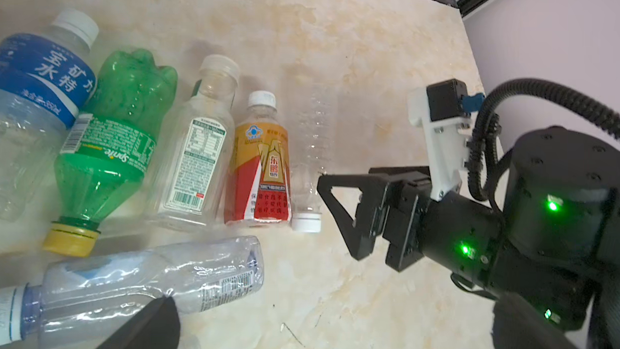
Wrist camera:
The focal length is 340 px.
Turn this picture through a half turn: is the green bottle @ <101, 163> then on the left or right of it?
right
If you swept your gaze across the photo from one side edge to the other, which edge, left or right, should you start from to reach the green bottle @ <101, 163> as early as possible?
left
